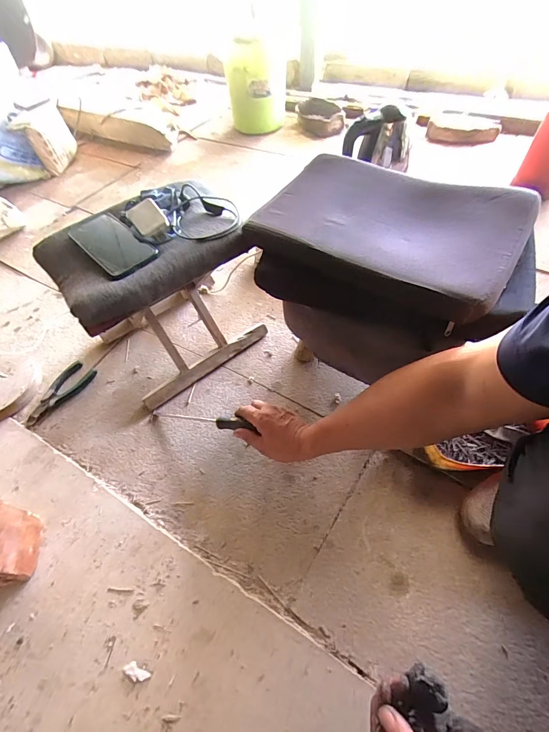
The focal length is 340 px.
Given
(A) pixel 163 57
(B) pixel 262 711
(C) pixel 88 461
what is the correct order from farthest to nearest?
(A) pixel 163 57, (C) pixel 88 461, (B) pixel 262 711

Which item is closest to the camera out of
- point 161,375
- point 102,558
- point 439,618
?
point 439,618

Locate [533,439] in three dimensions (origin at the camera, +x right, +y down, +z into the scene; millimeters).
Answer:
(221, 63, 293)

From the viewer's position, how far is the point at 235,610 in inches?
18.54

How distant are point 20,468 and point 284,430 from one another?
0.489m

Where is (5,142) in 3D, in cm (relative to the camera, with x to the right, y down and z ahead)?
(-93.7, -78.1, 119.6)

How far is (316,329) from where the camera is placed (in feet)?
1.804

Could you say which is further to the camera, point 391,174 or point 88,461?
point 88,461

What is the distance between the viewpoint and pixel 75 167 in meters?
1.310

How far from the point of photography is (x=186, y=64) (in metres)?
1.959

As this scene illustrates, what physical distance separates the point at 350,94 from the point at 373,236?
43.44 inches

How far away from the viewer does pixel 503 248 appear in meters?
0.415

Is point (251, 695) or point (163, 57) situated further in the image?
point (163, 57)

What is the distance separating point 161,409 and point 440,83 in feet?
4.998

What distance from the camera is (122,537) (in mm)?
537

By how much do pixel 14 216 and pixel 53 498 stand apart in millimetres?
883

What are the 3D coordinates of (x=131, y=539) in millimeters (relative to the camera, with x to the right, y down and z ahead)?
(-222, 271, 534)

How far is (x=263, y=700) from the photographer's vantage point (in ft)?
1.365

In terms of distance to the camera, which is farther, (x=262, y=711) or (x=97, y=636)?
(x=97, y=636)

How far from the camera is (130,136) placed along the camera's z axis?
1.304 meters

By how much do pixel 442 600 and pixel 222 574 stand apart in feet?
1.010

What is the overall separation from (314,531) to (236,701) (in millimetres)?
218

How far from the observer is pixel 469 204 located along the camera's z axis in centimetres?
47.0
